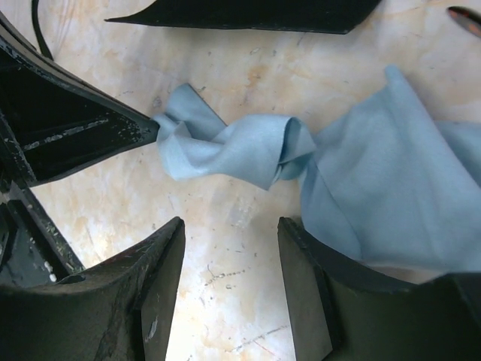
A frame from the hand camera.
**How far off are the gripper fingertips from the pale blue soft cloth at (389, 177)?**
75 mm.

